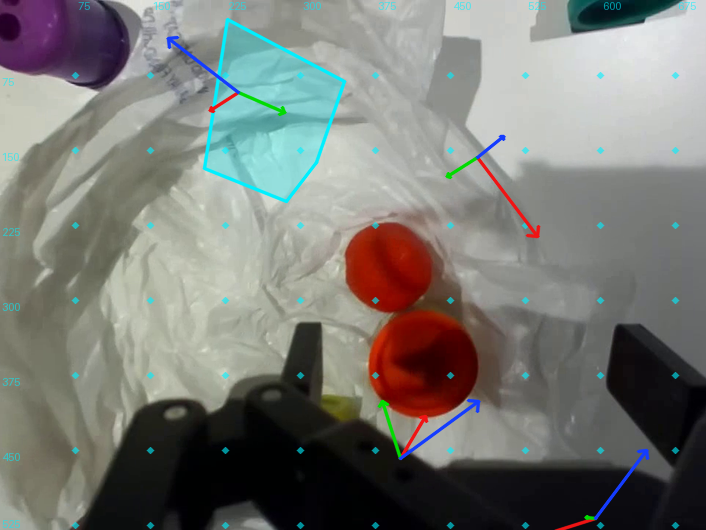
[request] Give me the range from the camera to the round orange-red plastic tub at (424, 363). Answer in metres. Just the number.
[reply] 0.254
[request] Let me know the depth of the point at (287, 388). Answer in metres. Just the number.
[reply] 0.118
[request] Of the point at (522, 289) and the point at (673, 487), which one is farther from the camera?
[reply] point at (522, 289)
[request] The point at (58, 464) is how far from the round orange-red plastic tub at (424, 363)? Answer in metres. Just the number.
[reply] 0.195
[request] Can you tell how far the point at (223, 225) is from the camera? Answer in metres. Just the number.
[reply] 0.293
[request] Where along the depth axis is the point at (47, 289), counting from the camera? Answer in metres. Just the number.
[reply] 0.274
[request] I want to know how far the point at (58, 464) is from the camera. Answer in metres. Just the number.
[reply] 0.281
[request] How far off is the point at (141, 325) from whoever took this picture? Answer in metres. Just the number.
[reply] 0.312
